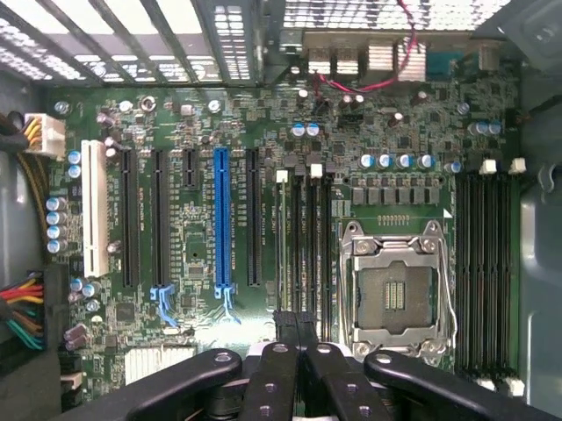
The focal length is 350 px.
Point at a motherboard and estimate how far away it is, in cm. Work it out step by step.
Position in the image: (217, 210)
Edge pixels: (49, 245), (516, 222)
Span in pixels = √((516 − 49)² + (245 − 222)²) = 468 px
True span ≈ 31.5 cm
Depth = focal length × true span / span in pixels = 350 × 31.5 / 468 = 23.6 cm
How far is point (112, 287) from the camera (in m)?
0.231
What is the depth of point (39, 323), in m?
0.205
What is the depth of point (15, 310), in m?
0.188
